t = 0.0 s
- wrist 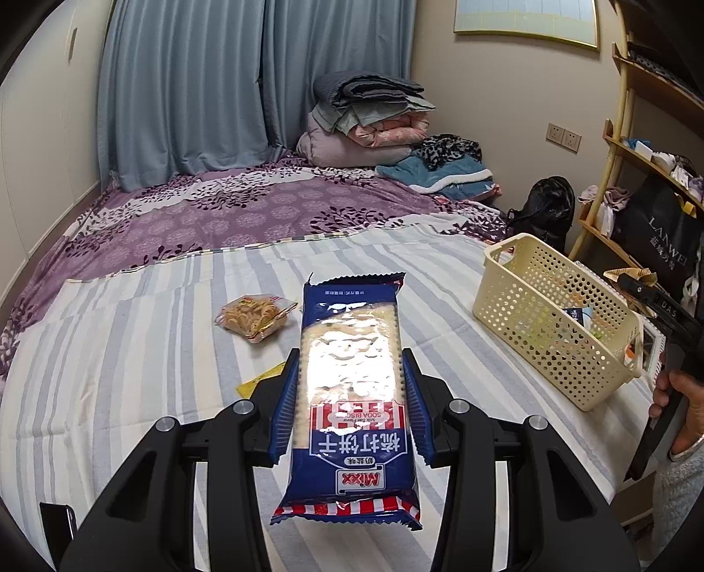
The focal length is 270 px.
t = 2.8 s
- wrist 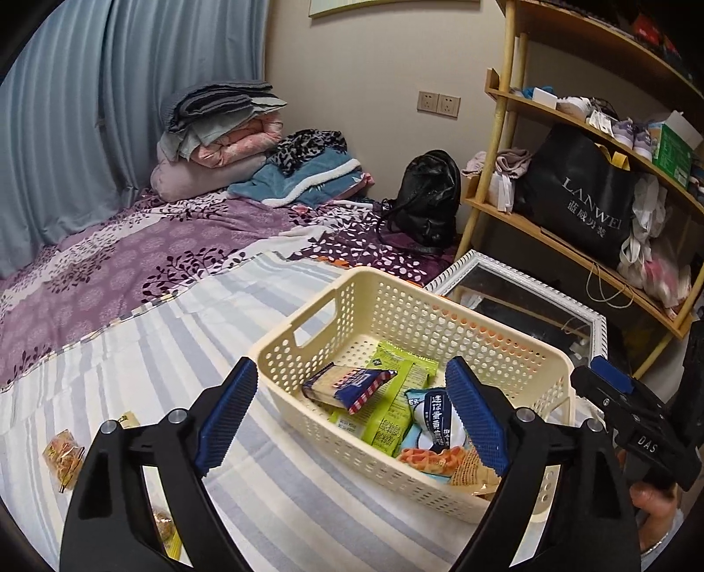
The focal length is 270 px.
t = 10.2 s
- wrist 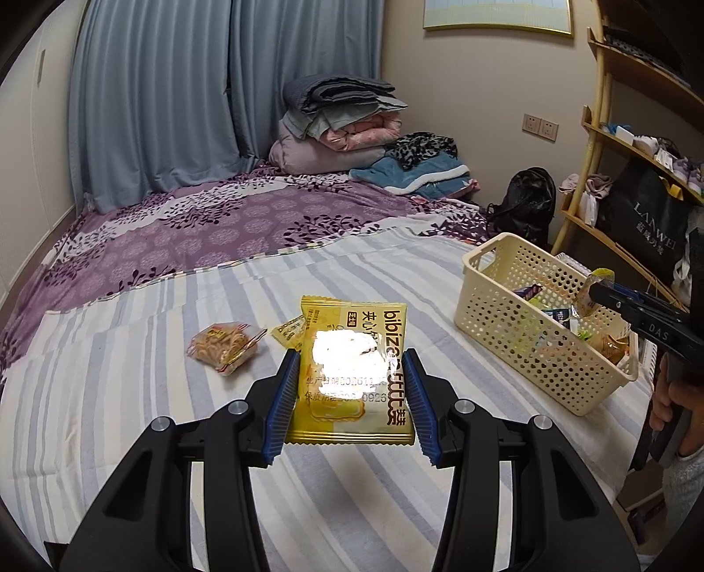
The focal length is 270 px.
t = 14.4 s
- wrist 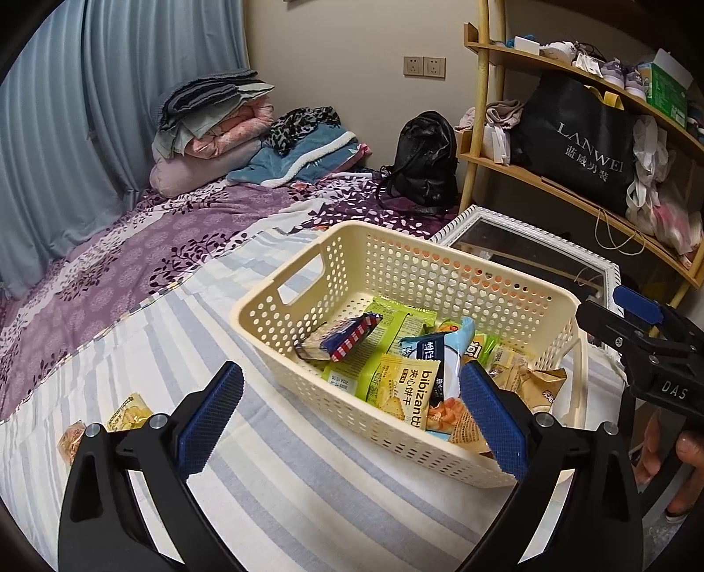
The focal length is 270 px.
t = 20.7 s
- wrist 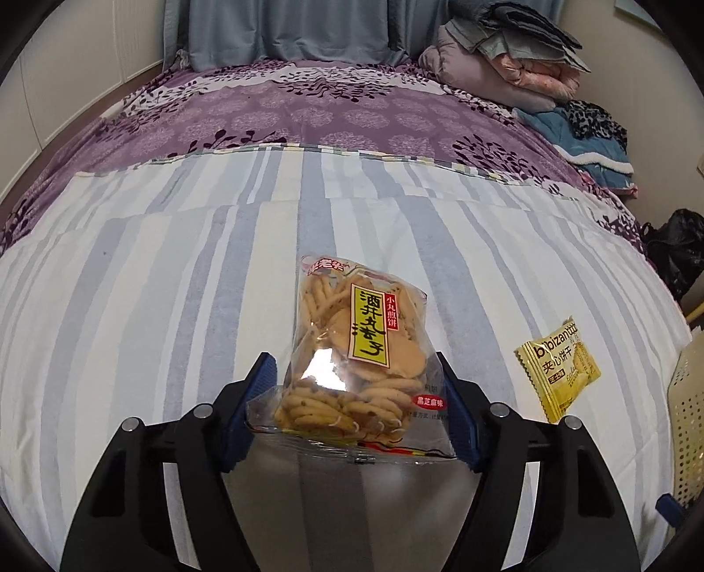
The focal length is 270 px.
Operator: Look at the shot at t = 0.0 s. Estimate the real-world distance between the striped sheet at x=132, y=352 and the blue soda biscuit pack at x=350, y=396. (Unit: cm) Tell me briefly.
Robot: About 36.2 centimetres.
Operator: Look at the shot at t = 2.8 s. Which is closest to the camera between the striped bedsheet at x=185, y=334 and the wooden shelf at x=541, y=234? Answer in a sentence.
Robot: It looks like the striped bedsheet is nearer.
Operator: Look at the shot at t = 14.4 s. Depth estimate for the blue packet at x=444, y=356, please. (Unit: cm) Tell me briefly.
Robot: Roughly 20.5 centimetres.
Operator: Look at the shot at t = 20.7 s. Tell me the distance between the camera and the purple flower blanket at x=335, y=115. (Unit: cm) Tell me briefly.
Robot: Close to 47.6 centimetres.
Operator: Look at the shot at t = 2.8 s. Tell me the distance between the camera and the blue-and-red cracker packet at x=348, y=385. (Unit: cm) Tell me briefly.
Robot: About 22.5 centimetres from the camera.
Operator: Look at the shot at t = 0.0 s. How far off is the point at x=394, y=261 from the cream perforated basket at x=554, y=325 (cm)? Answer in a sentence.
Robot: I get 32.6 centimetres.
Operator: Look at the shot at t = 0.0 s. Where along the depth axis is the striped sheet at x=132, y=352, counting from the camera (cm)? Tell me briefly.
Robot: Roughly 28.5 centimetres from the viewpoint.
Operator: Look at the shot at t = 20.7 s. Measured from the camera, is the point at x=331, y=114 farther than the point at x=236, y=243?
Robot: Yes.
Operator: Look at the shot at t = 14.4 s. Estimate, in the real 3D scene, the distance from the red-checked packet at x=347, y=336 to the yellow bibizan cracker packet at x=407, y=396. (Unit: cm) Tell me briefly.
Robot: About 6.7 centimetres, straight-line.
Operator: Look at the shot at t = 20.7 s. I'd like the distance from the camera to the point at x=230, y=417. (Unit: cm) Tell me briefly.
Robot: Roughly 7.1 centimetres.
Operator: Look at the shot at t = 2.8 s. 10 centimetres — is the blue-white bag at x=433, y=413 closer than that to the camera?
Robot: No.
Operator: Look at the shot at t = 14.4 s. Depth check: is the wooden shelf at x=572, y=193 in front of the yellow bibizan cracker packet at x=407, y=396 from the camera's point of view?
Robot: No.
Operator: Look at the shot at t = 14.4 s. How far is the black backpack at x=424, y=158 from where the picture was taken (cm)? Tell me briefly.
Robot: Maybe 73.4 centimetres.
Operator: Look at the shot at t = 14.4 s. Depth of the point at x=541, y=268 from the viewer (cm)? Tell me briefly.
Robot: Depth: 42.4 centimetres.
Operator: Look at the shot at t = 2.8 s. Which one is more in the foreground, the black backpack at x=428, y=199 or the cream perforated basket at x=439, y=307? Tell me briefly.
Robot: Looks like the cream perforated basket.
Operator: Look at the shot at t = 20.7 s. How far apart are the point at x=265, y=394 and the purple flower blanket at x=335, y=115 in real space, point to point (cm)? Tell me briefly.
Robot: About 55.3 centimetres apart.
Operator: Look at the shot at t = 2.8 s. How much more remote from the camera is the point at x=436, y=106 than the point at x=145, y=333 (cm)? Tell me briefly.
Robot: Something like 38.2 centimetres.
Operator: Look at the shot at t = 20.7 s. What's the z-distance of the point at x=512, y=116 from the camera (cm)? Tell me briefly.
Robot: Close to 75.7 centimetres.
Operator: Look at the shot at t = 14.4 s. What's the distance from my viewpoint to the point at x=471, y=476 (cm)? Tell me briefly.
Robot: Close to 15.7 centimetres.
